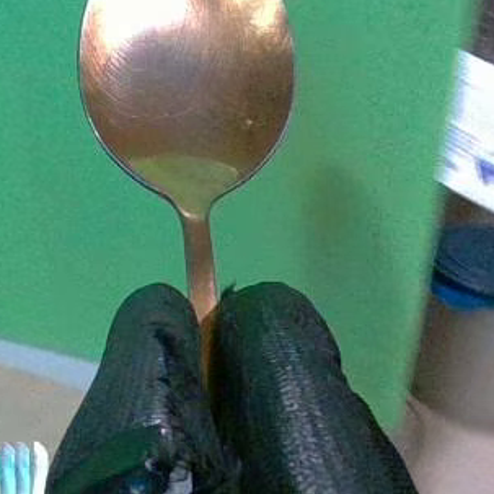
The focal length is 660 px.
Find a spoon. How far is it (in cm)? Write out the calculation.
Pixel: (189, 39)
Edges: (106, 149), (294, 47)
Size in pixels = √((294 - 106)² + (149 - 47)²) = 214 px
Physical size ≈ 3.8 cm
Distance = focal length · physical size / size in pixels = 660 · 3.8 / 214 = 11.7 cm
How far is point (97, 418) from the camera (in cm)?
6.6
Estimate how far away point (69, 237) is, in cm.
28.5
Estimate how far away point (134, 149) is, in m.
0.12
